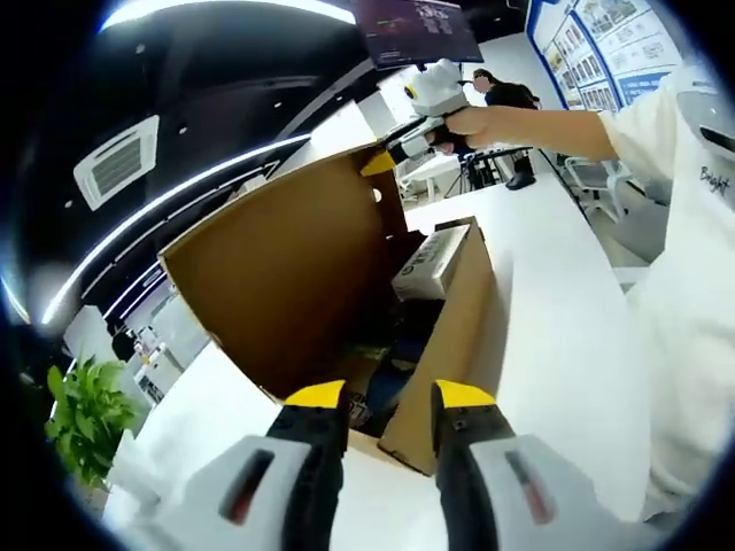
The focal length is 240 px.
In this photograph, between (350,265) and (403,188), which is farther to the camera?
(403,188)

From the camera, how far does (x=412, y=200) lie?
14.447ft

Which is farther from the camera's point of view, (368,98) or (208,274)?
(368,98)

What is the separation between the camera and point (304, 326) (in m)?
0.245

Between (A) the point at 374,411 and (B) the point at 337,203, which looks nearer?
(A) the point at 374,411

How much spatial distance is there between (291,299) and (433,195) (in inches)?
87.12

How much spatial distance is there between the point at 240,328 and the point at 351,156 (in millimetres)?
250

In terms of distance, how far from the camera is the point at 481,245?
305 mm

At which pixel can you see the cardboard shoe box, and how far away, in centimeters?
[453,333], 19.0 centimeters

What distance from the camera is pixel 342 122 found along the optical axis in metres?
4.438

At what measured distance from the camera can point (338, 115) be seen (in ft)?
14.321

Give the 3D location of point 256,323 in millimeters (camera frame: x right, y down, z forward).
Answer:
(-119, 41, 198)

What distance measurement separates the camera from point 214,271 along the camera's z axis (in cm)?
16.3

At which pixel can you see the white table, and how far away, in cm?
(551, 300), 23.6 cm

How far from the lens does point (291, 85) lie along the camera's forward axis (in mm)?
2489

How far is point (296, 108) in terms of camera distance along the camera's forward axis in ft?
11.050

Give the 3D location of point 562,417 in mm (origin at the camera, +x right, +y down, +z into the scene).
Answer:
(142, 111, 131)

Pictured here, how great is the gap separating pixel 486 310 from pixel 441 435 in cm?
23.6

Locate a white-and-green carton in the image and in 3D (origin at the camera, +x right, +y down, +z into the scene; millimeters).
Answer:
(431,261), at (51, -19, 265)
